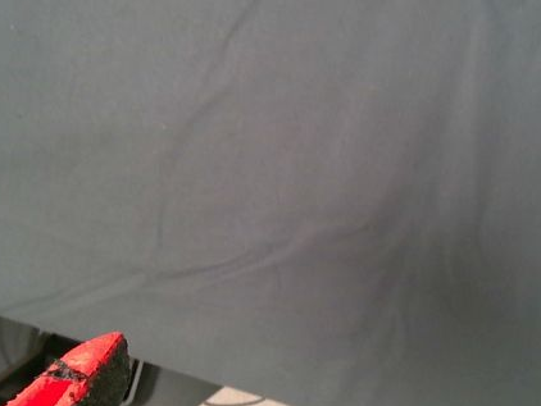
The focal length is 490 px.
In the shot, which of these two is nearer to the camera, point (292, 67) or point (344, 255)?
point (292, 67)

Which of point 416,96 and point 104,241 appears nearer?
point 416,96

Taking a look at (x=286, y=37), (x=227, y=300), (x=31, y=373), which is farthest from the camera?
(x=31, y=373)

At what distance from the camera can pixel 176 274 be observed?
30.8cm

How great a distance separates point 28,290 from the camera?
1.038ft

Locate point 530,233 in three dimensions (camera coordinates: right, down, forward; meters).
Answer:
(0.158, 0.019, 0.288)

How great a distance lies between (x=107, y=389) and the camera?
88mm

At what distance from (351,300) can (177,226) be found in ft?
0.384

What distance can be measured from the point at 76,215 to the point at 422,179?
20.6 cm

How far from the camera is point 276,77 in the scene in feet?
0.897

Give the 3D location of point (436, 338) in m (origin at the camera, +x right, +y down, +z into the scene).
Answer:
(0.108, 0.088, 0.310)

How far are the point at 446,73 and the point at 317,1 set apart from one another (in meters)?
0.080

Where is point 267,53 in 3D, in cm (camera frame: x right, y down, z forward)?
(-0.1, -8.1, 27.0)

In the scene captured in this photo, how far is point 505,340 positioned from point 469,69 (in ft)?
0.570

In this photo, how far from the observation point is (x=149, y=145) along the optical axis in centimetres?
28.7

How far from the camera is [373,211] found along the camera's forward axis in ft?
0.950

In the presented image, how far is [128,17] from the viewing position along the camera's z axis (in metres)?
0.270

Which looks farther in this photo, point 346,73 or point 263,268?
point 263,268

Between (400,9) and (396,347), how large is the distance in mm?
205

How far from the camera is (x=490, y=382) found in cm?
31.6

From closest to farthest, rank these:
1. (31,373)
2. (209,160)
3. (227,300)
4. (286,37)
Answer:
1. (286,37)
2. (209,160)
3. (227,300)
4. (31,373)

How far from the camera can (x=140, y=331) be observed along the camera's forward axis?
0.320 meters

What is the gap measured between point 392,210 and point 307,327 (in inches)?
3.67
